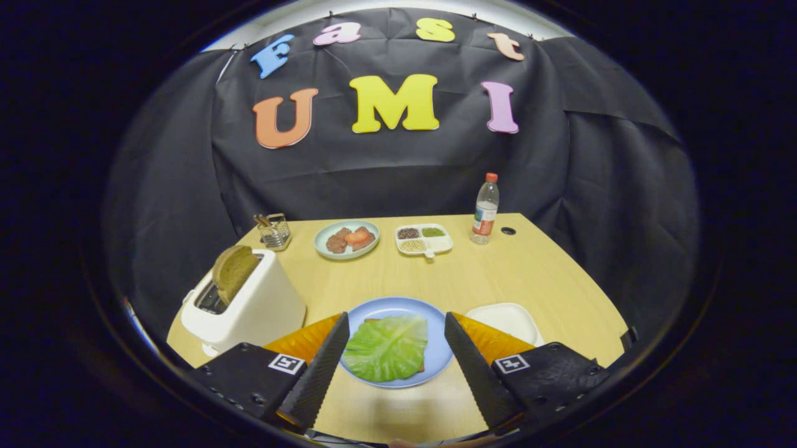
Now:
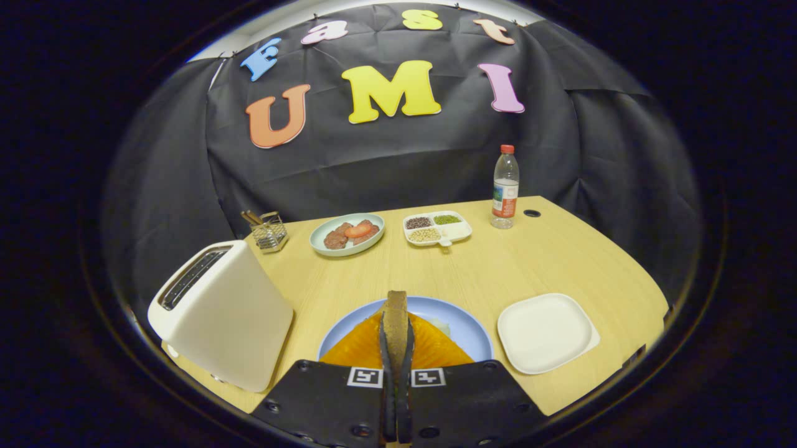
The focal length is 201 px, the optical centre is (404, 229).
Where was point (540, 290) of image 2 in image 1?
[500, 299]
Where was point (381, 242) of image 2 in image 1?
[376, 249]
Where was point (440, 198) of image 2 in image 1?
[430, 209]
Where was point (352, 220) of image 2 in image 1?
[350, 226]
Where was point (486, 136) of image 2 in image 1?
[478, 154]
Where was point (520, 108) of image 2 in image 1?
[515, 129]
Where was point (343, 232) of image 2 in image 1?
[343, 237]
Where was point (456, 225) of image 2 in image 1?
[440, 238]
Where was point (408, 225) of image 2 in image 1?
[400, 235]
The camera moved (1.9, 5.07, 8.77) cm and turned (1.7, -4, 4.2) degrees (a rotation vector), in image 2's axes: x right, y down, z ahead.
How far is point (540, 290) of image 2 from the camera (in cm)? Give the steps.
In image 1: (500, 299)
Lens distortion: too large to triangulate
Estimated depth ~ 26.0 cm
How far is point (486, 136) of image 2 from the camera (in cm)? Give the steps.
In image 1: (478, 154)
Lens distortion: too large to triangulate
Estimated depth ~ 67.6 cm
